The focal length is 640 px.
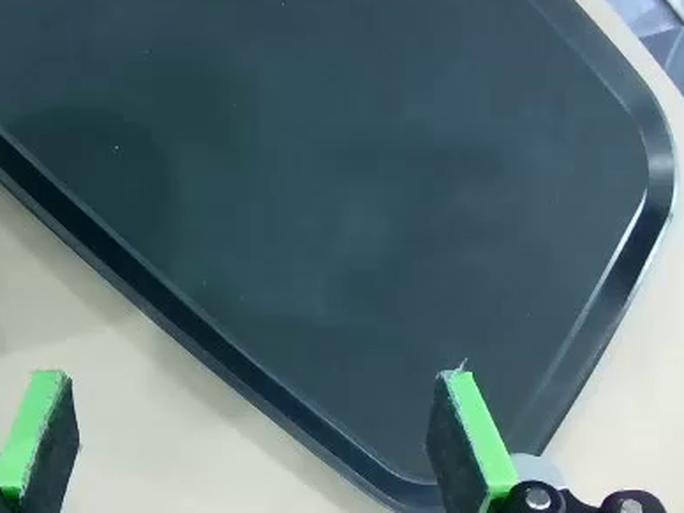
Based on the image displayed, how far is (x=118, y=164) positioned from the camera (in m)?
0.247

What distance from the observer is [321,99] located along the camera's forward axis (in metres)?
0.278

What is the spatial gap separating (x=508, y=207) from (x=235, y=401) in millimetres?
159

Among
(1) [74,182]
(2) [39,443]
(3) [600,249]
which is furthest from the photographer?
(3) [600,249]

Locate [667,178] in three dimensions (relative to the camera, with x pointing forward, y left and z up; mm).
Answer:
(341, -192, 42)

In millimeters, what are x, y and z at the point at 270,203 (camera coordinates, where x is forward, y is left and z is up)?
(268, 30, 22)

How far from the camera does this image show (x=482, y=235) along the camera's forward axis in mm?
302

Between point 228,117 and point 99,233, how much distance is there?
0.241 ft

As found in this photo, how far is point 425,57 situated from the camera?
29.8cm

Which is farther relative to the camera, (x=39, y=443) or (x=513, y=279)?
(x=513, y=279)

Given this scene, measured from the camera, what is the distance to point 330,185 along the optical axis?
10.93 inches

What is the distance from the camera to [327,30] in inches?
11.08

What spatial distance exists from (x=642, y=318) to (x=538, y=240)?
0.303ft

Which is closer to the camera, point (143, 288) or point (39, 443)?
point (39, 443)

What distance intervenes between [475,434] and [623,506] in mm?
31

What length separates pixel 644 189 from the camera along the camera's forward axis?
0.344m

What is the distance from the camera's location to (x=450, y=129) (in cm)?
29.9

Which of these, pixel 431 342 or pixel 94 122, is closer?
pixel 94 122

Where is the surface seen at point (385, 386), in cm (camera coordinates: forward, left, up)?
(28.2, -2.0, -5.8)

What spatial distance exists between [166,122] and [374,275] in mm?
112

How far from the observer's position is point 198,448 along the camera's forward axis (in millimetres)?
256

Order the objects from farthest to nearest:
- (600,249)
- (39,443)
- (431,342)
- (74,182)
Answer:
(600,249) → (431,342) → (74,182) → (39,443)

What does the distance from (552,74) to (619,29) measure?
77 mm
